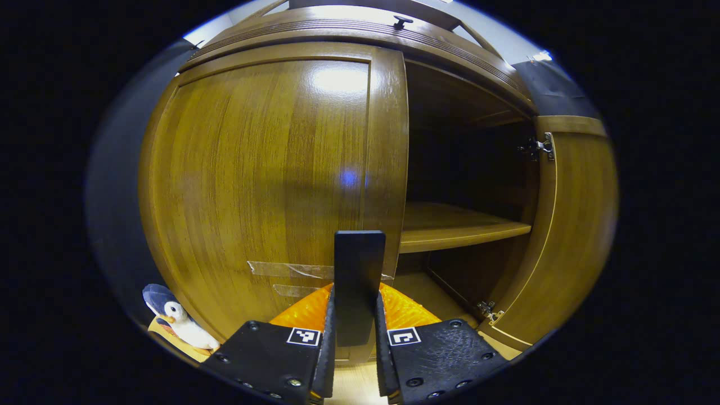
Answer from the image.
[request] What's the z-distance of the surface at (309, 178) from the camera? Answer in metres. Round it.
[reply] Close to 0.12 metres.
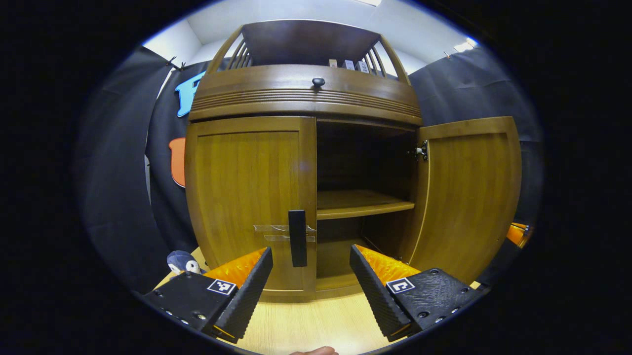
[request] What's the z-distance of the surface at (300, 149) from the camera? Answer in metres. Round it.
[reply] Close to 0.28 metres.
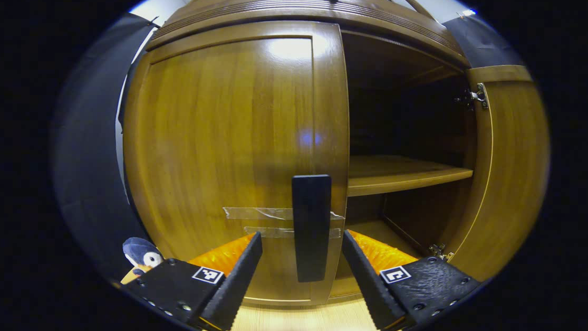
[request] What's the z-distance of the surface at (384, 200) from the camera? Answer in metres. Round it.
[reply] Close to 0.53 metres.
